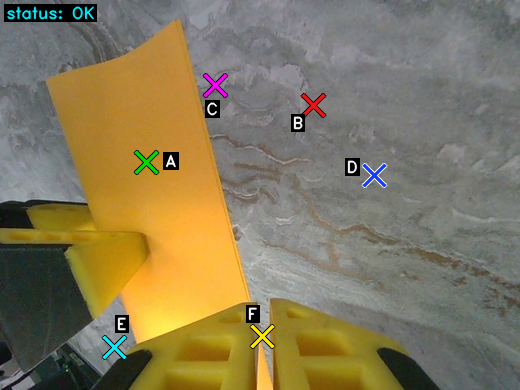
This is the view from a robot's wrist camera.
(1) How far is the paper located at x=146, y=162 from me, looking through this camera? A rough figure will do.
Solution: It's about 0.15 metres away.
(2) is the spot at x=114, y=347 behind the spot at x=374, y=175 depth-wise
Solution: Yes
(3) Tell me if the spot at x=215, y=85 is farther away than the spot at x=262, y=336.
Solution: Yes
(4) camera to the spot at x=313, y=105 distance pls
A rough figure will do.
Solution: Looks like 0.09 metres.
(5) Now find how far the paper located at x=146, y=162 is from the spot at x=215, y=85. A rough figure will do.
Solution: Roughly 0.06 metres in a straight line.
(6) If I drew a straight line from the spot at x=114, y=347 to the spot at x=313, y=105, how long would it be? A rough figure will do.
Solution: Roughly 0.32 metres.
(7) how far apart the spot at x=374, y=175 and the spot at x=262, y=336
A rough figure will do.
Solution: Estimated: 0.06 metres.
